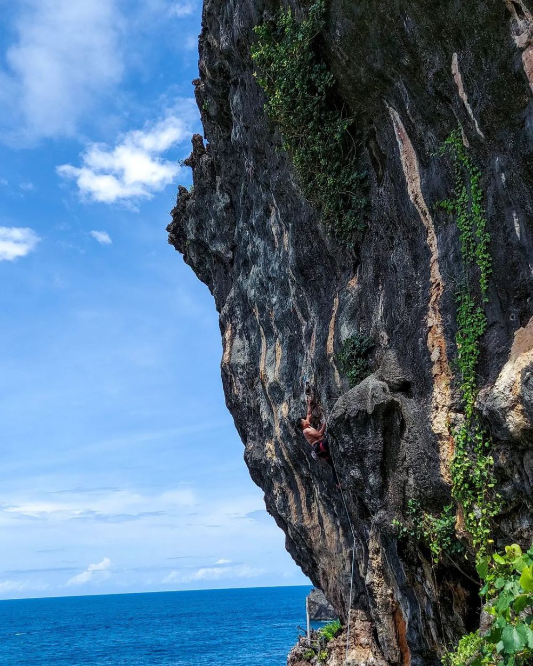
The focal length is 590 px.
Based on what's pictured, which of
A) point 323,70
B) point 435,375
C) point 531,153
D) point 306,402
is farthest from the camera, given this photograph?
point 306,402

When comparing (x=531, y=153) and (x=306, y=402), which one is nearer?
(x=531, y=153)

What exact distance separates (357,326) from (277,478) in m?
5.97

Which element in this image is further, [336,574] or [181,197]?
[181,197]

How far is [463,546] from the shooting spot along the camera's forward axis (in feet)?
27.4

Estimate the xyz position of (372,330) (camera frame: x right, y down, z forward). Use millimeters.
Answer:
(1904, -53, 10570)

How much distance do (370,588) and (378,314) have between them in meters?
4.77

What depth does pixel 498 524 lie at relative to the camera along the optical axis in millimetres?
7859

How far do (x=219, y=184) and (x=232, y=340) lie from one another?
14.5 feet

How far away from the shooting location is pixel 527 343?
23.8 feet

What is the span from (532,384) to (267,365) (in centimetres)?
878

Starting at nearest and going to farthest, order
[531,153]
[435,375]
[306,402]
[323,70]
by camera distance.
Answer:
[531,153], [435,375], [323,70], [306,402]

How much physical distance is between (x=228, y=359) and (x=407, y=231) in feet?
27.8

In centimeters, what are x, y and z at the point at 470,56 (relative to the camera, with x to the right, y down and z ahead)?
(266, -362, 768)

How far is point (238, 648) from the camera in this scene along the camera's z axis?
5269 cm

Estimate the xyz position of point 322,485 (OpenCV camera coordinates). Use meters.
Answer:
(1.25, 3.44, 13.23)

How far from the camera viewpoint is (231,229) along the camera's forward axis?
1652 centimetres

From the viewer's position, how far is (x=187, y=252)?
19.6 m

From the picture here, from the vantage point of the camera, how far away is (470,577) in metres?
8.59

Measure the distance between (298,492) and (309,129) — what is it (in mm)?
8479

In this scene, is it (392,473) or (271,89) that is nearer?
(392,473)

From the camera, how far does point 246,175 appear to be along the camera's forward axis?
580 inches

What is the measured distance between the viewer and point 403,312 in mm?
9617
